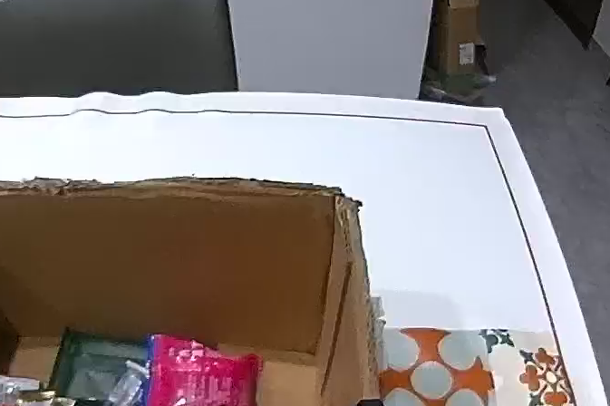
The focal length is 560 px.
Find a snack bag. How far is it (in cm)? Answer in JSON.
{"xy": [191, 380], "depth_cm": 31.2}
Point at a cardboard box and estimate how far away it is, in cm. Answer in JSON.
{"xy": [237, 265], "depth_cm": 29.9}
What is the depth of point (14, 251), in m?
0.31
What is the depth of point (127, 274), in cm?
31.2
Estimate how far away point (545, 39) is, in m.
2.20
